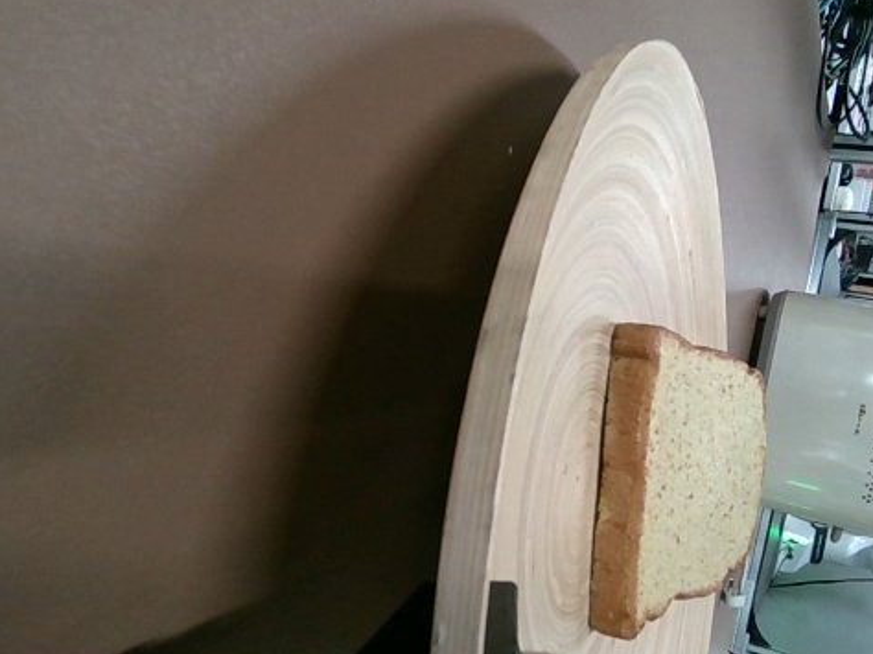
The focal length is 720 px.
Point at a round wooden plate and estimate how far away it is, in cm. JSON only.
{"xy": [614, 242], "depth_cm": 23.7}
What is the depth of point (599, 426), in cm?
24.2
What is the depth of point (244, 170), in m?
0.126
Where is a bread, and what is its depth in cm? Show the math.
Position in the image: (684, 455)
Endpoints: (670, 600), (692, 344)
Size in pixels = sqrt((692 - 670)^2 + (600 - 344)^2) = 257 px
Physical size: about 9.6 cm
Depth = focal length * physical size / size in pixels = 720 * 9.6 / 257 = 26.9 cm
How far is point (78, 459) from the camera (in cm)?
10.8
